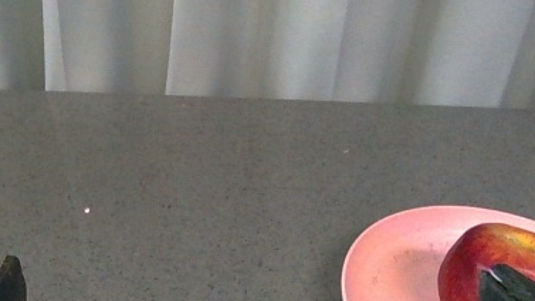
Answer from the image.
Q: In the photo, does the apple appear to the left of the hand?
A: no
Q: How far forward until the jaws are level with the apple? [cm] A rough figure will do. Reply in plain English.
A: Only counting the approach direction, the apple is forward of the fingertip plane by 21 centimeters.
